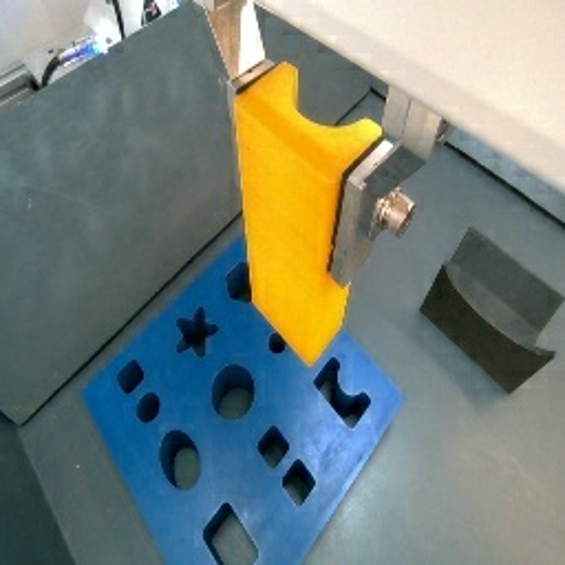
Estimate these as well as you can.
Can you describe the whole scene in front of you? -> A gripper is holding a tall orange-yellow block with a curved notch in its top, above a blue board with cut-out holes of various shapes. To the right, a dark block with a curved recess lies on a grey surface. A grey panel stands on the left, and part of a pale, smooth surface shows at the top right.
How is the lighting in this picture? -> Bright enough to see everything clearly.
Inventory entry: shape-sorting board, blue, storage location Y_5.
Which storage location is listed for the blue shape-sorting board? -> The listed storage location is Y_5.
Depth order question: does the spot at (285, 332) come after the spot at (56, 272) going away from the camera? -> no
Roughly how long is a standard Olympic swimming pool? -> A standard Olympic swimming pool is 50 metres long.
In terms of distance to the camera, which is greater: the tall orange-yellow bar at (288, 199) or the spot at (111, 25)? -> the spot at (111, 25)
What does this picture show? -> It shows a gripper holding an orange-yellow block over a blue board with shaped holes, with a dark block lying nearby.
